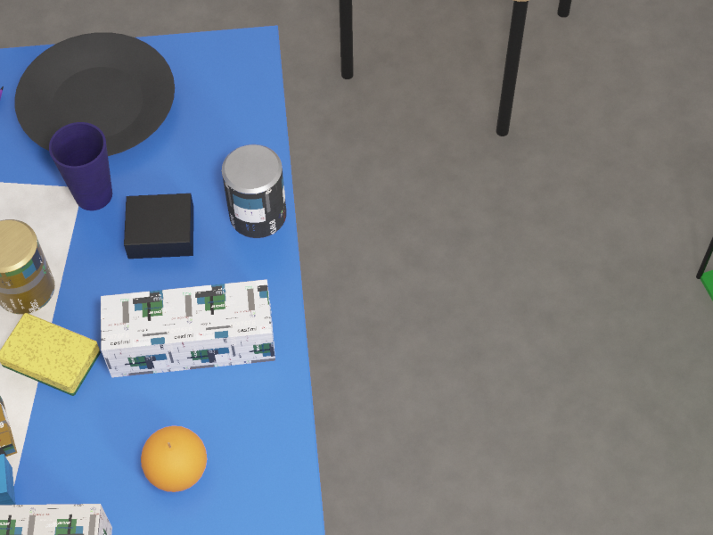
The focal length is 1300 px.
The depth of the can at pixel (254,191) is 1.6 metres.
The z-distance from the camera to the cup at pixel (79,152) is 1.7 metres.
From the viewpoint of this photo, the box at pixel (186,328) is 1.5 metres away.
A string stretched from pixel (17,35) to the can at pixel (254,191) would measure 1.7 metres.
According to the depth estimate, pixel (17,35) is 3.0 metres from the camera.
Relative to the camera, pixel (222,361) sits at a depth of 1.6 metres.
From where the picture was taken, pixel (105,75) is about 1.8 metres away.
